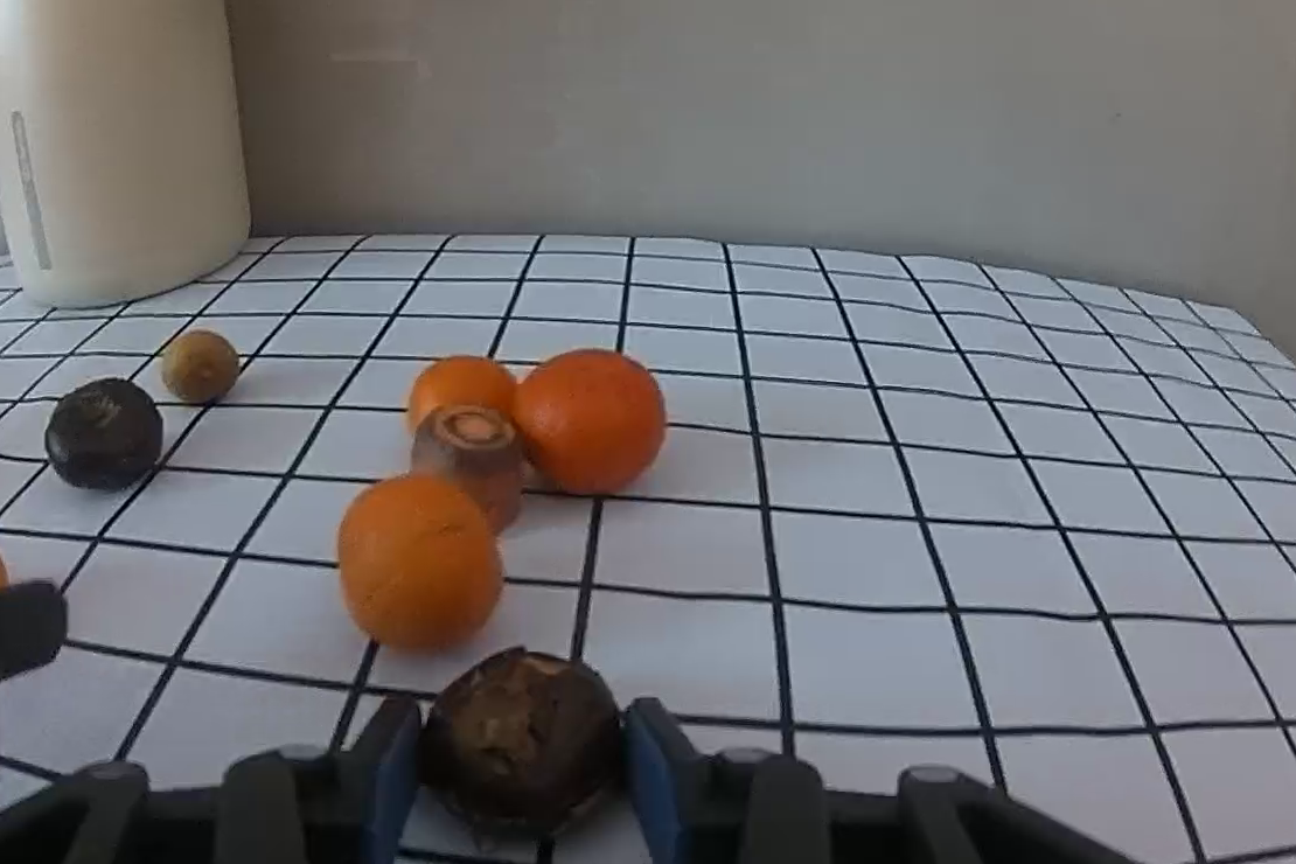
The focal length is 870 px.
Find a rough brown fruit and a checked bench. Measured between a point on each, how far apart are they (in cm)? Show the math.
Rough brown fruit: pixel (521, 746), depth ≈ 12.9 cm
Checked bench: pixel (954, 465), depth ≈ 26.1 cm
Offset across the image ≈ 14.9 cm
Depth offset = 26.1 - 12.9 = 13.2 cm
Distance = √(offset across the image² + depth offset²) = √(14.9² + 13.2²) = 19.9 cm
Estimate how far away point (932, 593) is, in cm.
21.1
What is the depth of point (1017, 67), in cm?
36.1
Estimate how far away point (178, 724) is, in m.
0.181
